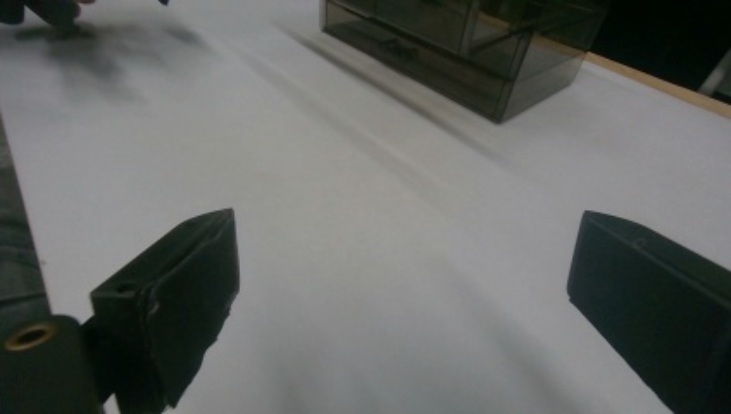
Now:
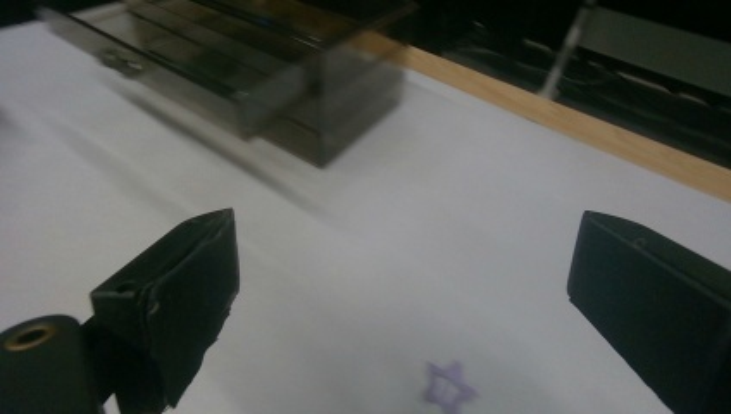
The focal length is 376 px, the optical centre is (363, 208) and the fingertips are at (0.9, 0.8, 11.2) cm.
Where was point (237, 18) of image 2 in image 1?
out of view
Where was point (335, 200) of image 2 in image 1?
[516, 154]
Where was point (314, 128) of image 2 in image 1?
[504, 75]
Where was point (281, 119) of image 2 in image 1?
[466, 67]
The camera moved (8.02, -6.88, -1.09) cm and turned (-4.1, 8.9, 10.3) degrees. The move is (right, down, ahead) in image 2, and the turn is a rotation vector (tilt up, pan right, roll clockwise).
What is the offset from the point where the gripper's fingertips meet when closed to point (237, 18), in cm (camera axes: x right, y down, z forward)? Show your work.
Same point in image 1: out of view, so can't triangulate
Depth ≈ 27.3 cm
Right of the camera ≈ -9.3 cm
Down from the camera ≈ -13.9 cm
From the fingertips = (right, down, depth) - fingertips = (-9.3, -13.9, 27.3) - (0.9, 0.8, 11.2) = (-10.2, -14.7, 16.1) cm
Between the fingers? no
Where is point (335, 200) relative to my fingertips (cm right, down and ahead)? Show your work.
Same point in image 1: (516, 154)
Lens distortion: small
Corrected for the turn = (516, 154) rotated by (4.1, -8.9, -10.3) degrees = (440, 109)
Parallax in x = 440 - 335 = 105 px
Pixels from centre = 440 - 363 = 77 px
Depth = (focal length · move right - pixels from centre · move ahead) / parallax = (376 · 8.02 - 77 · (-1.09)) / 105 = (3015.52 - (-83.93)) / 105 = 3099.45 / 105 = 29.5 cm
Right of the camera = (x - centre x) · depth / focal length = (335 - 363) · 29.5 / 376 = -2.2 cm
Down from the camera = (y - centre y) · depth / focal length = (200 - 208) · 29.5 / 376 = -0.6 cm
From the fingertips = (right, down, depth) - fingertips = (-2.2, -0.6, 29.5) - (0.9, 0.8, 11.2) = (-3.1, -1.4, 18.3) cm
Between the fingers? no
